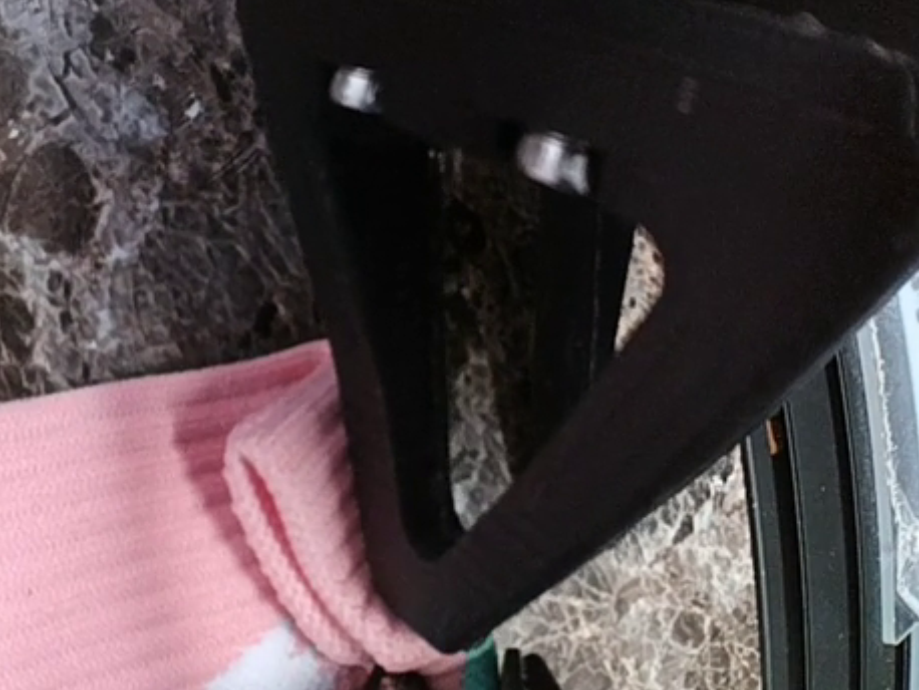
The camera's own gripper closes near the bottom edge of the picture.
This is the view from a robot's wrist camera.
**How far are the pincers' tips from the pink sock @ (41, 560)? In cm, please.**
Around 6.1 cm.

